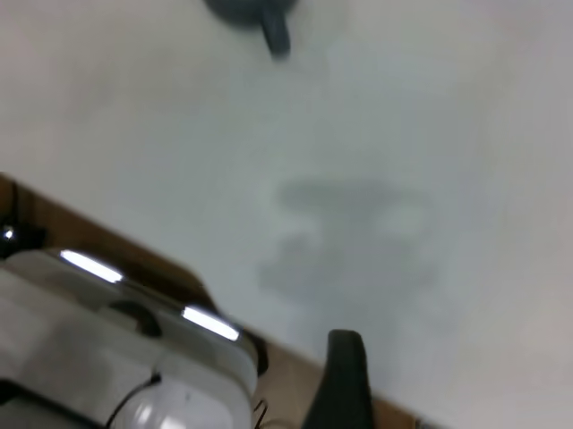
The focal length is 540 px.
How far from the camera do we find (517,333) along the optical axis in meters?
0.526

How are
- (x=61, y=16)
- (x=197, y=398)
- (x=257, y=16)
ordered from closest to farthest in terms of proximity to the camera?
(x=257, y=16) → (x=61, y=16) → (x=197, y=398)

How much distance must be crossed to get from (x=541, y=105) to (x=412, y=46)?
13.5 cm

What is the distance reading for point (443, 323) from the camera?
1.724ft

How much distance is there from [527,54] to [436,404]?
0.346 metres

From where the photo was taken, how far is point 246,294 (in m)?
0.523

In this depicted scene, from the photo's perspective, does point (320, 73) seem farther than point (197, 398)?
No

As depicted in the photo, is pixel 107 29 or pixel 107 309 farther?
pixel 107 309

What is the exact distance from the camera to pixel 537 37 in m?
0.523

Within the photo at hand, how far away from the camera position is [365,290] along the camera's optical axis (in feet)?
1.720

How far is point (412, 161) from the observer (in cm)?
52.3

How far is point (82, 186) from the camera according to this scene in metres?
0.521

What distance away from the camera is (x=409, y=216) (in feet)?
1.718

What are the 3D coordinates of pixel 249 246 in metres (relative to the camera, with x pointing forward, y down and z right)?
(0.523, 0.026, -0.031)

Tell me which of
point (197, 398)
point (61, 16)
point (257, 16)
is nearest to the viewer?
point (257, 16)

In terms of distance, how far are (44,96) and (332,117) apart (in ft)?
0.898

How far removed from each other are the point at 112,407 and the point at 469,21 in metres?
0.649

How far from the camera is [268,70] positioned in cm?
52.1

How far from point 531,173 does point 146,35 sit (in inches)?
15.32

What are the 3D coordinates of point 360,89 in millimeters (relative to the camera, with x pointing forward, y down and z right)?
(522, -124, 75)

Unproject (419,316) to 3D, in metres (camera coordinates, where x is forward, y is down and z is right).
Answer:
(0.525, 0.094, 0.132)

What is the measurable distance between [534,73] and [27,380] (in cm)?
72.6
